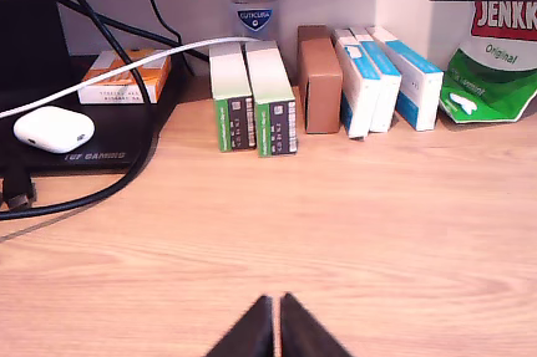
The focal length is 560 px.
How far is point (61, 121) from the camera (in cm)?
45.0
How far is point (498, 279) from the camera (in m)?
0.321
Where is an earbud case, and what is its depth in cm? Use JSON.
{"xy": [55, 127], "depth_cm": 44.4}
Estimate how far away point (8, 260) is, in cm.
35.6
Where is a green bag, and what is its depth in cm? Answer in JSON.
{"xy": [497, 70], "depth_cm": 52.4}
